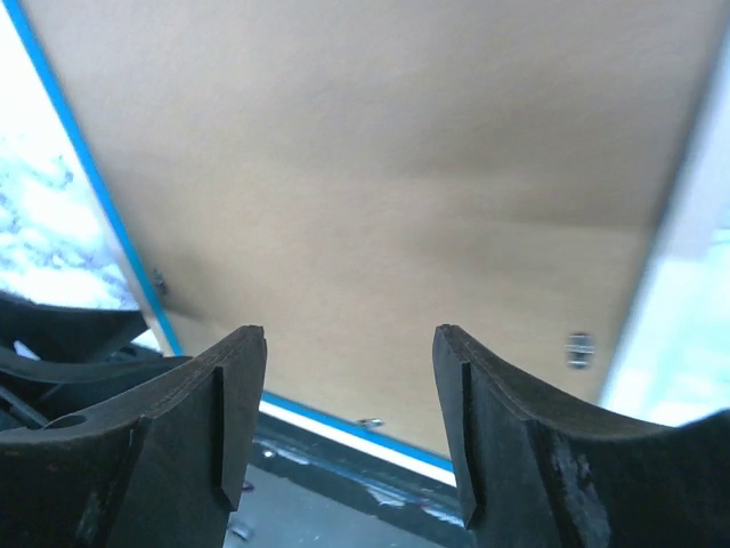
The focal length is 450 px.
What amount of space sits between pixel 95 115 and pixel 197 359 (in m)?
0.23

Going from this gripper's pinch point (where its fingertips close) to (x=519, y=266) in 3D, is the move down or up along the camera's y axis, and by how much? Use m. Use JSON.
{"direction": "up", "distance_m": 0.024}

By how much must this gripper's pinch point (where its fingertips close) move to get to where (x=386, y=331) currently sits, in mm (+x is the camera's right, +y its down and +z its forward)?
(17, 13, 118)

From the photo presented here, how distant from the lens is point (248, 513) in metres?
0.60

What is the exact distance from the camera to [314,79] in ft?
0.63

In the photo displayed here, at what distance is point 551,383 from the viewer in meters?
0.23

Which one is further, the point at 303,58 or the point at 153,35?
the point at 153,35

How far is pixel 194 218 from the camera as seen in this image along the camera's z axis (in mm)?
284

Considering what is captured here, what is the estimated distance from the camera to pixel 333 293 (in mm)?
268

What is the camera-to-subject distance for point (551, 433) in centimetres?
6.1

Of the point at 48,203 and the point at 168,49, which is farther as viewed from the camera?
the point at 48,203

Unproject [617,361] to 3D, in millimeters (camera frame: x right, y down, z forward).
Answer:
(117, 40, 208)

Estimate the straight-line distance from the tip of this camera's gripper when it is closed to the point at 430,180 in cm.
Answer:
8.4

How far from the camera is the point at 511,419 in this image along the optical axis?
0.07 meters

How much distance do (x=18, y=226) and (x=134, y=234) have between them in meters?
0.17

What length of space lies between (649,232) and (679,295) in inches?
1.22

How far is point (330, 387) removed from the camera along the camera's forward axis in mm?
331

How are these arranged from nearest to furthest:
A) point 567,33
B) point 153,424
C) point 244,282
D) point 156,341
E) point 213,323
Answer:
point 153,424 < point 567,33 < point 244,282 < point 213,323 < point 156,341

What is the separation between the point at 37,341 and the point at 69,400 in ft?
0.31

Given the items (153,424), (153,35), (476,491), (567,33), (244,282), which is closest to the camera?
(153,424)

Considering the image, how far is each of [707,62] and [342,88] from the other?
0.416ft

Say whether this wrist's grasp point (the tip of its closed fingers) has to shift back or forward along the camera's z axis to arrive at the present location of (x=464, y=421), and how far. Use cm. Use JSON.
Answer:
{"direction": "back", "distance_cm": 4.0}

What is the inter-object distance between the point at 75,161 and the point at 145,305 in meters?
0.12

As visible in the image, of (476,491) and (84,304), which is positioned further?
(84,304)

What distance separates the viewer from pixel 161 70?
0.23 meters

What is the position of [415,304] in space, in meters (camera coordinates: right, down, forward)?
(0.026, 0.015, 0.243)

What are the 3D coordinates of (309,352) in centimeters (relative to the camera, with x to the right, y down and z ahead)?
(-4.1, 5.3, 31.4)
